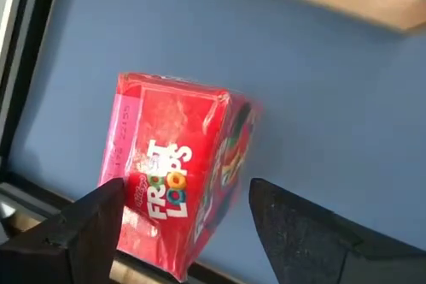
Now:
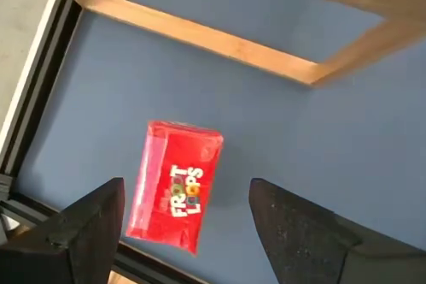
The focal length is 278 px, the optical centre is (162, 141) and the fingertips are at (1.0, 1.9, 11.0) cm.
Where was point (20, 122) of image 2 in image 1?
[4, 87]
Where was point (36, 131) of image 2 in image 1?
[26, 97]
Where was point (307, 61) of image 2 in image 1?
out of view
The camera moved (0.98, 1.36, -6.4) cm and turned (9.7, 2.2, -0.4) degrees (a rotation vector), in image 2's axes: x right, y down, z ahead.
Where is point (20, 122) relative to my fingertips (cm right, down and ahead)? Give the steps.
Same point in image 1: (4, 87)
Lens distortion: small
Corrected for the turn = (4, 87) rotated by (-9.7, -2.2, 0.4) degrees = (-7, 133)
Disparity in x = -7 − 20 = -27 px
Pixels from centre = -7 − 162 = -169 px
Depth = (focal length × move right − pixels from centre × move ahead) ÷ disparity = (278 × 0.98 − (-169) × (-6.4)) ÷ (-27) = (272.44 − 1081.6) ÷ (-27) = -809.16 ÷ (-27) = 30.0 cm
Right of the camera ≈ -15.6 cm
Down from the camera ≈ -2.0 cm
Offset = (right, down, depth) − fingertips = (-15.6, -2.0, 30.0) − (1.0, 1.9, 11.0) = (-16.6, -3.9, 19.0) cm
Is that point where the fingertips would close? no
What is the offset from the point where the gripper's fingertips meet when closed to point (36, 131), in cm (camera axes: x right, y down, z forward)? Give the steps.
Same point in image 1: (26, 97)
Lens distortion: small
Corrected for the turn = (26, 97) rotated by (-9.7, -2.2, 0.4) degrees = (14, 143)
Disparity in x = 14 − 36 = -22 px
Pixels from centre = 14 − 162 = -148 px
Depth = (focal length × move right − pixels from centre × move ahead) ÷ disparity = (278 × 0.98 − (-148) × (-6.4)) ÷ (-22) = (272.44 − 947.2) ÷ (-22) = -674.76 ÷ (-22) = 30.7 cm
Right of the camera ≈ -14.1 cm
Down from the camera ≈ -1.1 cm
Offset = (right, down, depth) − fingertips = (-14.1, -1.1, 30.7) − (1.0, 1.9, 11.0) = (-15.1, -3.0, 19.7) cm
Is that point where the fingertips would close? no
